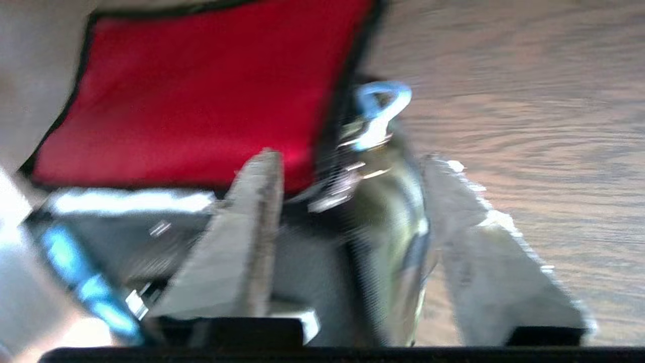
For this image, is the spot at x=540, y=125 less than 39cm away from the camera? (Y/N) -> Y.
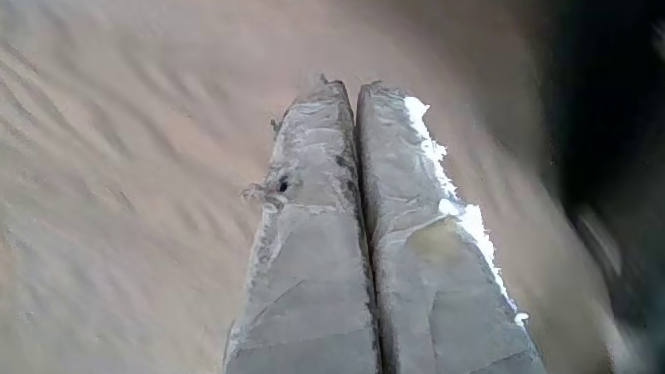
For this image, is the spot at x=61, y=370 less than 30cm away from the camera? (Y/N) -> N.
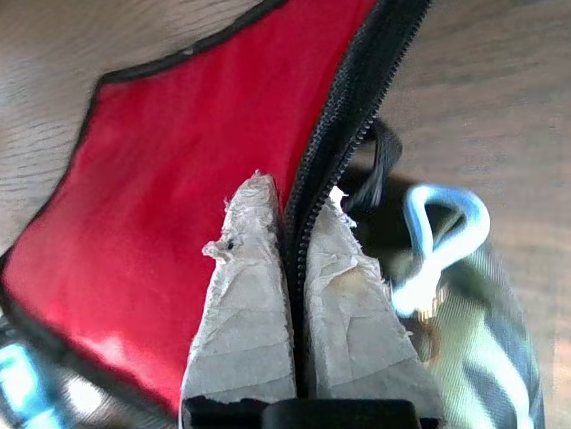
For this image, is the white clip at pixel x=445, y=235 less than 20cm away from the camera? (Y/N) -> N.
